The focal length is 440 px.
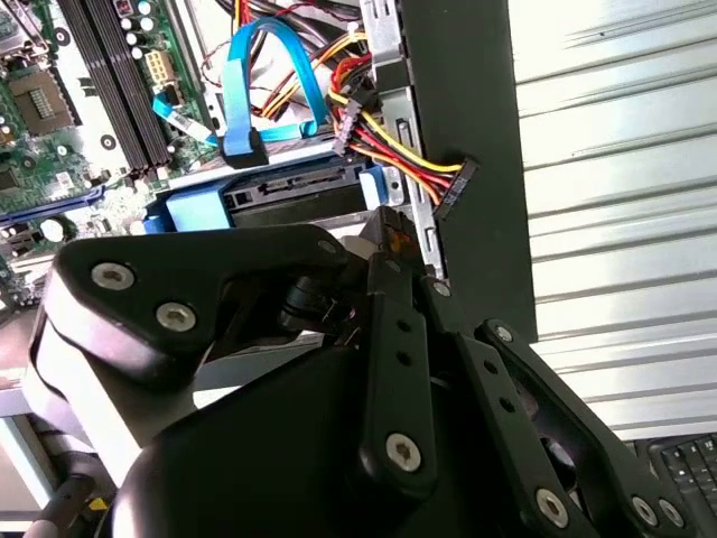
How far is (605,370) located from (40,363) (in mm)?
450

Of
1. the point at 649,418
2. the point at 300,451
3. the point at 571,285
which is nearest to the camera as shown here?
the point at 300,451

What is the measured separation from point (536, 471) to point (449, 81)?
132 mm

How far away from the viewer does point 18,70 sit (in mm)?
322

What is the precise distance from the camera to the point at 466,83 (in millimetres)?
158

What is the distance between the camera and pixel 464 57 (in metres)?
0.155

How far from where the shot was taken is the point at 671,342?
0.397 meters

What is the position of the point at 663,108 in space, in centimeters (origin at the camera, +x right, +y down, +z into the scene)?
(22.0, -11.4, 31.5)

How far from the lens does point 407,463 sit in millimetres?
64

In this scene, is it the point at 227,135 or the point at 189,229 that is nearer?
the point at 227,135

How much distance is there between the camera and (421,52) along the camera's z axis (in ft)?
0.509

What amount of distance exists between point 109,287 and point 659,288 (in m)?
0.426

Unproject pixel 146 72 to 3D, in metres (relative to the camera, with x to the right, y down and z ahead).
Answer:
(-0.151, -0.139, 0.314)

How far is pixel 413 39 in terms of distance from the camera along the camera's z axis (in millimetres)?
154

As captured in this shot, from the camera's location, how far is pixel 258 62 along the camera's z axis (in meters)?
0.311

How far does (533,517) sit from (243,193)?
6.94 inches

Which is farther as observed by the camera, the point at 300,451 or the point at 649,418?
the point at 649,418

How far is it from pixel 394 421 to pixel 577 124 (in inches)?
12.83

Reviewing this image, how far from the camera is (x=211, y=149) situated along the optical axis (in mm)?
335

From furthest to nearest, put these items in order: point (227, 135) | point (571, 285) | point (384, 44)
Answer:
point (571, 285) > point (384, 44) > point (227, 135)

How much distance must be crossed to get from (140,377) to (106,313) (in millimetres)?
12

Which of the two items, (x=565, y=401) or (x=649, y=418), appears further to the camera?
(x=649, y=418)

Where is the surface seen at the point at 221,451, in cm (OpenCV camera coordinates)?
(-1.9, 2.5, 6.1)
